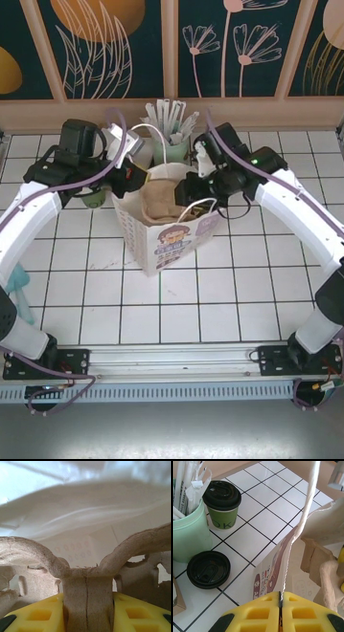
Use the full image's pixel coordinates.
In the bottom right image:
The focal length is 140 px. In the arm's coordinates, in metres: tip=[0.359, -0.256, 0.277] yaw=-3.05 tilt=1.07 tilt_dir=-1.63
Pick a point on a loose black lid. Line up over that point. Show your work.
Loose black lid: at (208, 569)
Where the gripper would land: (247, 627)
Gap right in the image ~ -0.105 m
Gap up in the image ~ 0.115 m
Image right, in the arm's axes = (cos(yaw), sin(yaw)) = (cos(-3.05), sin(-3.05)) = (-0.996, -0.091)
Image up, in the arm's axes = (-sin(yaw), cos(yaw)) = (0.091, -0.996)
Move = gap right * image right + gap up * image up = -0.105 * (-0.996, -0.091) + 0.115 * (0.091, -0.996) = (0.115, -0.105) m
Goal = tip + move = (0.359, -0.256) + (0.115, -0.105) = (0.474, -0.361) m
Distance to move = sqrt(0.115**2 + (-0.105)**2) = 0.156 m
Already lined up (within 0.02 m)? 0.156 >= 0.02, so no
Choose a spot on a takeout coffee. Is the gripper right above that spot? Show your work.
Takeout coffee: at (221, 503)
Where the gripper would land: (247, 627)
Gap right in the image ~ -0.095 m
Gap up in the image ~ 0.230 m
Image right, in the arm's axes = (cos(yaw), sin(yaw)) = (cos(-3.05), sin(-3.05)) = (-0.996, -0.091)
Image up, in the arm's axes = (-sin(yaw), cos(yaw)) = (0.091, -0.996)
Move = gap right * image right + gap up * image up = -0.095 * (-0.996, -0.091) + 0.230 * (0.091, -0.996) = (0.116, -0.220) m
Goal = tip + move = (0.359, -0.256) + (0.116, -0.220) = (0.475, -0.476) m
Distance to move = sqrt(0.116**2 + (-0.220)**2) = 0.249 m
Lined up (within 0.02 m)? 0.249 >= 0.02, so no
